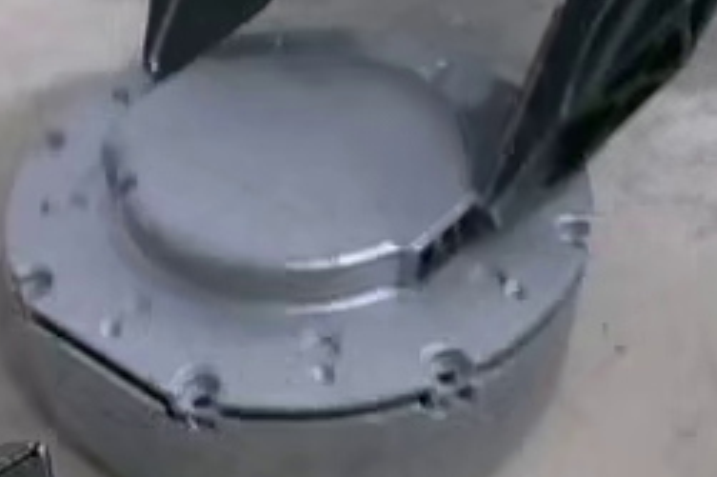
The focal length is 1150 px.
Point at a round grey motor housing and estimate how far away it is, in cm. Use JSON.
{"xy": [247, 347], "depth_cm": 16.4}
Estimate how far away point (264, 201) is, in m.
0.174
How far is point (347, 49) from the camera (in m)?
0.203
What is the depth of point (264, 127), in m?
0.187
